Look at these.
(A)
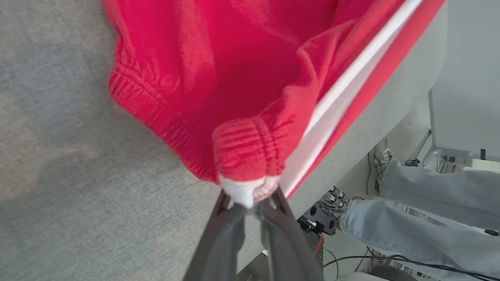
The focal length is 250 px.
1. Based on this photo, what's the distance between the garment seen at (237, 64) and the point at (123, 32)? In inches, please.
~2.7in
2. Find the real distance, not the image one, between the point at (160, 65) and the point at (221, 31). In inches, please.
1.9in
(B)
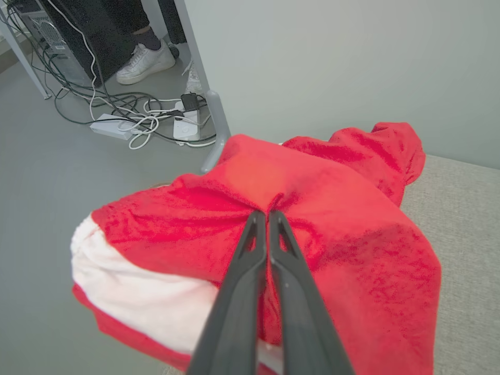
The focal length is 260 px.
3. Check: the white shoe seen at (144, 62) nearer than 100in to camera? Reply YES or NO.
YES
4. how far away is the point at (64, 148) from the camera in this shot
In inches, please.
38.7in, roughly.
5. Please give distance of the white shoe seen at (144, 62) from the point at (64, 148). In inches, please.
Estimated: 21.2in.
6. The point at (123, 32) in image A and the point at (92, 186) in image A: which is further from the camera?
The farther one is the point at (92, 186) in image A.
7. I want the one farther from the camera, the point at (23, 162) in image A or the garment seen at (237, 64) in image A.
I'd go with the garment seen at (237, 64) in image A.
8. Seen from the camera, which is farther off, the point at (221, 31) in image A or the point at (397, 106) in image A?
The point at (397, 106) in image A is further.
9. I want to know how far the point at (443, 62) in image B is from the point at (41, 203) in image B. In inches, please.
Roughly 43.8in in a straight line.
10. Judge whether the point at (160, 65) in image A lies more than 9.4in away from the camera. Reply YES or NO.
NO
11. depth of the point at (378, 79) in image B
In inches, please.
It's roughly 18.4in from the lens.
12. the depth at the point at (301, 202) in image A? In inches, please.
11.2in from the camera.
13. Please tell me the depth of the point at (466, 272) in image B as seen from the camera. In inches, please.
Approximately 8.9in.
